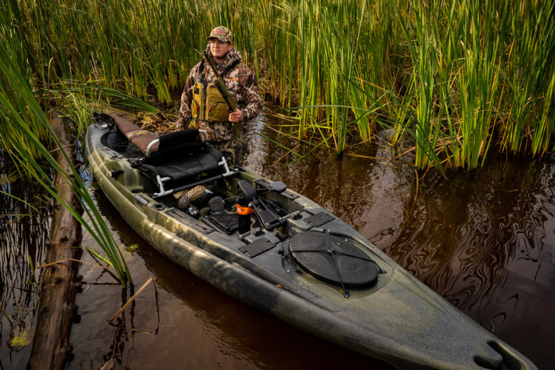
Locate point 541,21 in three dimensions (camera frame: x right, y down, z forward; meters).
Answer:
(2.90, -1.79, 4.01)

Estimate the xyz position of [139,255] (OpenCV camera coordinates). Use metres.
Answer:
(-1.37, 0.70, 3.64)

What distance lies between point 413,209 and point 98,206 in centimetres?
374

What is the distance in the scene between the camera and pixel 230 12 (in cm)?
701

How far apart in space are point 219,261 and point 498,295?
226cm

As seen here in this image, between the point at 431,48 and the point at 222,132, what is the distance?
8.33 ft

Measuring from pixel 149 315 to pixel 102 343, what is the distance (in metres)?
0.38

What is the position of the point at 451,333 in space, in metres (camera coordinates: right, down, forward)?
(1.09, 0.93, 2.29)

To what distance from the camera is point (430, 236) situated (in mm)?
3715

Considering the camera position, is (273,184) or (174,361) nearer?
(174,361)

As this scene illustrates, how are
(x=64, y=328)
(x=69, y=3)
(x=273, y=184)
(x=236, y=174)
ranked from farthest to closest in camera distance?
(x=69, y=3), (x=236, y=174), (x=273, y=184), (x=64, y=328)

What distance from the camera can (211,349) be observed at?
266 centimetres

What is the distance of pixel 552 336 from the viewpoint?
258 cm

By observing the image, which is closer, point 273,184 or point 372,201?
point 273,184

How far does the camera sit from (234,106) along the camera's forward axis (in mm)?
4359

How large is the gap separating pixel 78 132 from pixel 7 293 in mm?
3676

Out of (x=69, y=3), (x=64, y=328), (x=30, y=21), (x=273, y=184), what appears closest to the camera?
(x=64, y=328)

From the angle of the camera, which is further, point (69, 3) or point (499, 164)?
point (69, 3)

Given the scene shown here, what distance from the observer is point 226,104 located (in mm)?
4340

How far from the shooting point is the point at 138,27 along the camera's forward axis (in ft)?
23.3

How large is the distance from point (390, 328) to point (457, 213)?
7.40 ft

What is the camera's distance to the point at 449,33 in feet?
12.6

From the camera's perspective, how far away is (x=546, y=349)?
249cm
